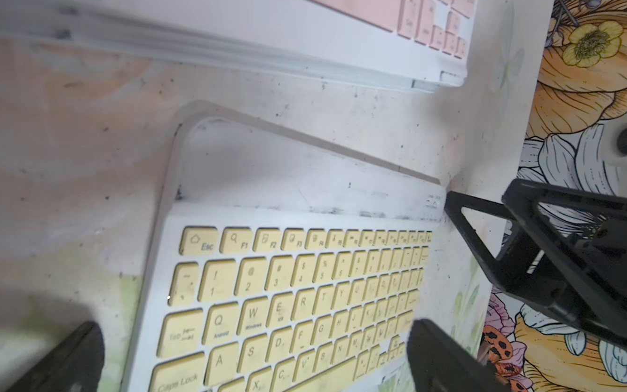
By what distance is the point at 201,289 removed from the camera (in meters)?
0.11

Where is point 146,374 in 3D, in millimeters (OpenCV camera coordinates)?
(-57, 57, 105)

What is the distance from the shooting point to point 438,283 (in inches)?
13.41

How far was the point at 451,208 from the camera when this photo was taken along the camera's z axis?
302mm

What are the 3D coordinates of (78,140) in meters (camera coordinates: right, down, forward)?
(-0.062, -0.013, 0.073)

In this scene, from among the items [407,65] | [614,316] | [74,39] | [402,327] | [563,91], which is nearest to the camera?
[74,39]

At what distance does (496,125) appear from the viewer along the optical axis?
378mm

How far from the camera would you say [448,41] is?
17.2 cm

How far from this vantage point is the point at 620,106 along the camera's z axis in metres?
0.51

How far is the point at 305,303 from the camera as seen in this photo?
0.17 meters

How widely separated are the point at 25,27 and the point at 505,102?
428mm

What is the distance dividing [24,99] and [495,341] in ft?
2.49

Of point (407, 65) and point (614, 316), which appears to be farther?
point (614, 316)

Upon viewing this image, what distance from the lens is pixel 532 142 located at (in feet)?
1.89

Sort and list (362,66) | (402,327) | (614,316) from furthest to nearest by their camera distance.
1. (402,327)
2. (614,316)
3. (362,66)

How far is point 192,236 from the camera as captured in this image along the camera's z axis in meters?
0.11

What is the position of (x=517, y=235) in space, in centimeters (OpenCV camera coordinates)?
(16.4, 2.8, 30.0)

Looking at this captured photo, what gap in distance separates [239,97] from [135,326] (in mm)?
81

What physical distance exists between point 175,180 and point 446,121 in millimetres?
225

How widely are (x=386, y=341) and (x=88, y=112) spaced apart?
10.17 inches

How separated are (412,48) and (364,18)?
0.135ft

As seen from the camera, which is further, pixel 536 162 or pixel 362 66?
pixel 536 162
